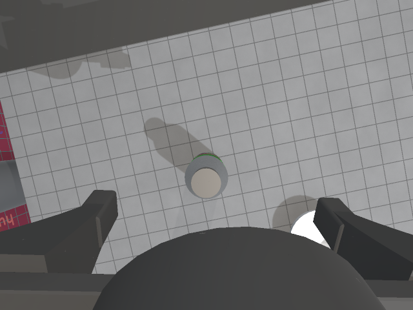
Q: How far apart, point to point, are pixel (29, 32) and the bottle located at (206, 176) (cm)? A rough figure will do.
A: 145
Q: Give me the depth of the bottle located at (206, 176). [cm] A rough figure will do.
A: 26
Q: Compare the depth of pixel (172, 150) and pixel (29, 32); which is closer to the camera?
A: pixel (172, 150)
